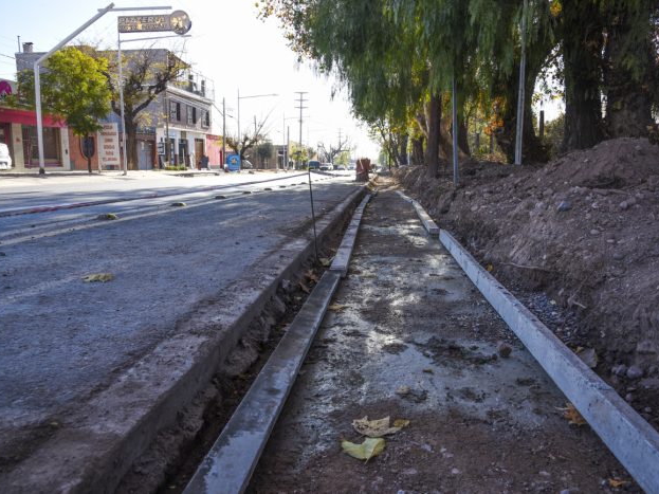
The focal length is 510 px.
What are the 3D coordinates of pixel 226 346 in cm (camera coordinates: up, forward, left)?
(-52, 266, 53)

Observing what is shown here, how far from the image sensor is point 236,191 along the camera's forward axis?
46.8 ft

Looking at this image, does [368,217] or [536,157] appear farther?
[536,157]

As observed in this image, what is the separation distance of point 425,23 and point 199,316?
5.87 meters

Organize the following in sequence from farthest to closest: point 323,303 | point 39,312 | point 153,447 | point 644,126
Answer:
point 644,126, point 323,303, point 39,312, point 153,447

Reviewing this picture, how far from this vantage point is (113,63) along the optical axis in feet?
105

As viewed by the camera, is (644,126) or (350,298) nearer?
(350,298)

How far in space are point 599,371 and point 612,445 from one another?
74 cm

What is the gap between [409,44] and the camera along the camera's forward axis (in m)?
8.70

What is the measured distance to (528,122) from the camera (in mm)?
11682

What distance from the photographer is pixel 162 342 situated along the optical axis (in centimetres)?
249

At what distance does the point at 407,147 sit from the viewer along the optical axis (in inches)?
1638

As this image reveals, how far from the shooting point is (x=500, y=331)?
3.27m

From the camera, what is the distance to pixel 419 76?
42.7 ft

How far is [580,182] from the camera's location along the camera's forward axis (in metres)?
5.23

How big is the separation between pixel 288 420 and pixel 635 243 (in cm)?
259

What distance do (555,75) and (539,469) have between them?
34.2 feet

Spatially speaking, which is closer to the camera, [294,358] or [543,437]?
[543,437]

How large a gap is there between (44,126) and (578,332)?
33.1 meters

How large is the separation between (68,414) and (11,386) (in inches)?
15.0

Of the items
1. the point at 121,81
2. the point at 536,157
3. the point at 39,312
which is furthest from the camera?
the point at 121,81

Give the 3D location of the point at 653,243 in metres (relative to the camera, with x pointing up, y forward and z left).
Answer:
(0.02, 3.23, -2.08)

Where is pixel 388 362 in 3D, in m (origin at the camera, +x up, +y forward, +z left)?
(-0.63, 2.79, -0.32)
